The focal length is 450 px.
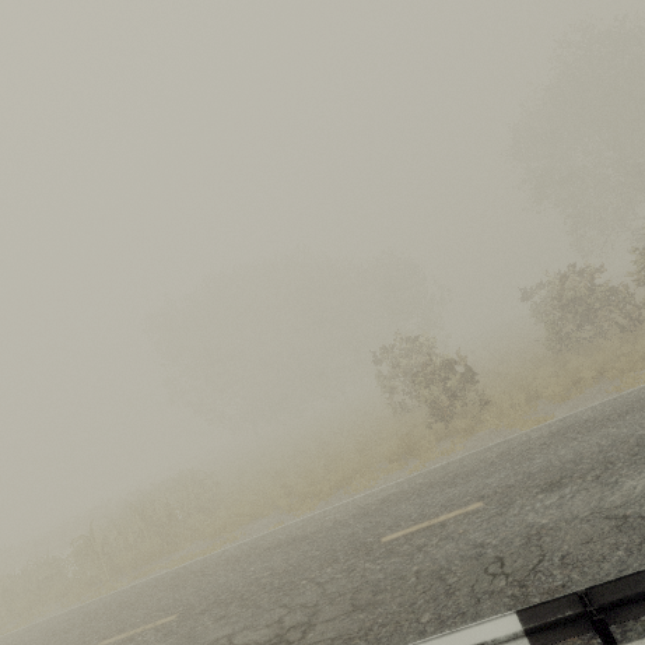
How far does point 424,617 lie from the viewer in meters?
4.88

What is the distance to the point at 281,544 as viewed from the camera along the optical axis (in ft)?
30.9

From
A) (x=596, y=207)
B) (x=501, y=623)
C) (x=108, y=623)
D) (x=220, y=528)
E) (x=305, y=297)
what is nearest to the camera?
(x=501, y=623)

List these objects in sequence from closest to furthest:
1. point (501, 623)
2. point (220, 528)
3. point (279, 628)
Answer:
point (501, 623)
point (279, 628)
point (220, 528)

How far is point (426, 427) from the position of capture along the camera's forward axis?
14.6m

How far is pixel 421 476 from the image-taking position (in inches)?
404

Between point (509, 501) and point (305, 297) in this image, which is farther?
point (305, 297)

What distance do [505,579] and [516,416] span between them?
8.41m

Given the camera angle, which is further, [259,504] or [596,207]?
[596,207]

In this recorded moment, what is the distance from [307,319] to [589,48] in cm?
2783

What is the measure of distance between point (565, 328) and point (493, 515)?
1336cm

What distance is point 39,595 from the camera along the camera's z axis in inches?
595

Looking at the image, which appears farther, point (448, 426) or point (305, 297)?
point (305, 297)

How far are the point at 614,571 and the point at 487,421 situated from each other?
9.12 meters

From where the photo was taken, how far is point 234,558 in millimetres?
9930

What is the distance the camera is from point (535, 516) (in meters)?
5.99

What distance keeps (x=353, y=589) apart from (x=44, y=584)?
16419mm

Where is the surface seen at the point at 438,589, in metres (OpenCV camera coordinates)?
(1.41, 3.27, 5.28)
